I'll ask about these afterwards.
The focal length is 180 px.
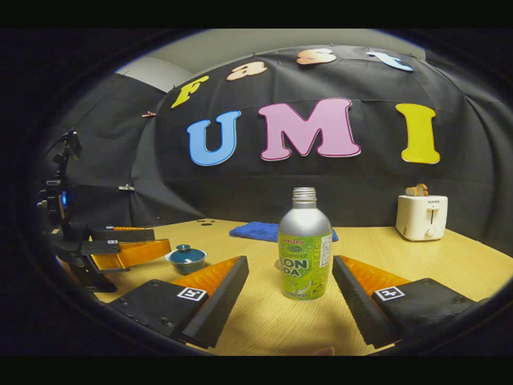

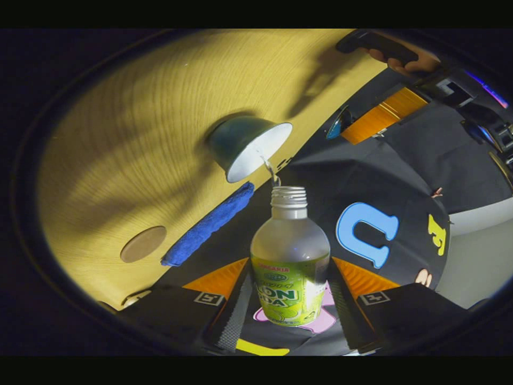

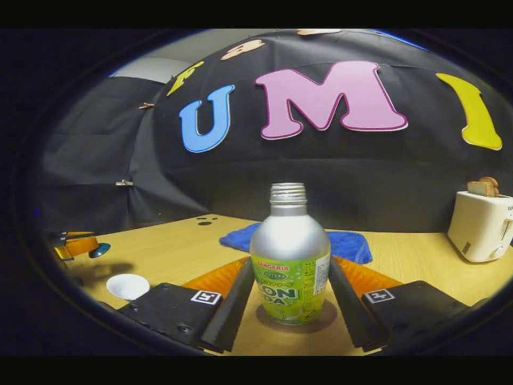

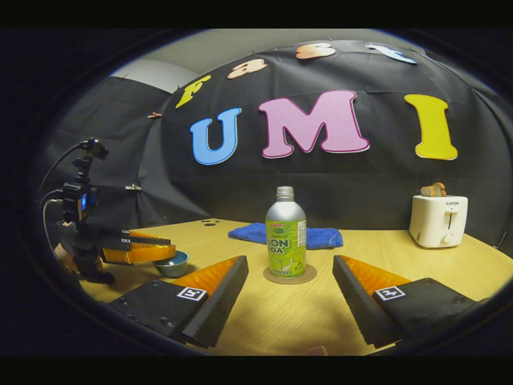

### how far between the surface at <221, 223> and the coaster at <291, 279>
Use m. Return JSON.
{"result_m": 0.539}

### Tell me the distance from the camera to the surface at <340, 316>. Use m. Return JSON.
{"result_m": 0.140}

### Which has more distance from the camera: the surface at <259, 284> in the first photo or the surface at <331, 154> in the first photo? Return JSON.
{"result": "surface at <331, 154> in the first photo"}

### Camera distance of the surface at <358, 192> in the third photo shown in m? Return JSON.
{"result_m": 0.357}

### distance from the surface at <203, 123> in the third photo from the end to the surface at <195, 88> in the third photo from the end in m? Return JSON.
{"result_m": 0.038}

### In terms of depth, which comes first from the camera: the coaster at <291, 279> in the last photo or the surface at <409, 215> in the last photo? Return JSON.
{"result": "coaster at <291, 279> in the last photo"}

